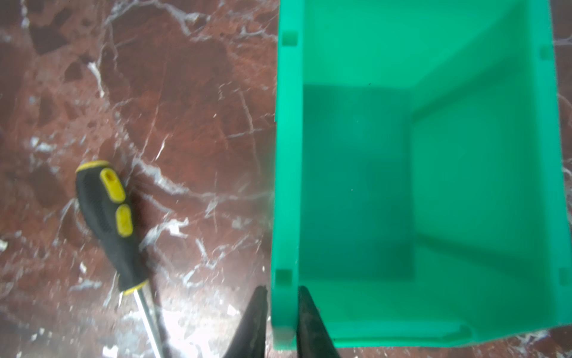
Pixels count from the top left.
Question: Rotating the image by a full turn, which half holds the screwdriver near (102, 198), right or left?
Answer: left

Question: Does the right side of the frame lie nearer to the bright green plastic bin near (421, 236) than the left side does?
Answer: yes

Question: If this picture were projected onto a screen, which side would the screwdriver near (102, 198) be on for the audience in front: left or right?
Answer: left

